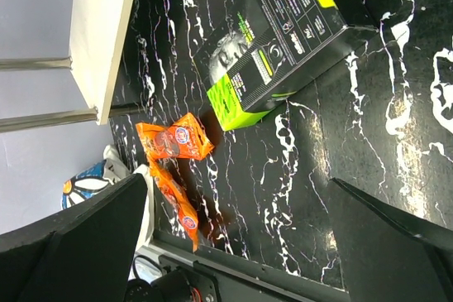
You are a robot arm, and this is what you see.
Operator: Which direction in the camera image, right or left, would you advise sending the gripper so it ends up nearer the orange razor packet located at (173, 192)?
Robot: left
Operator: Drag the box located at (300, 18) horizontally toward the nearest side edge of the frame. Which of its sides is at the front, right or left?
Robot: right
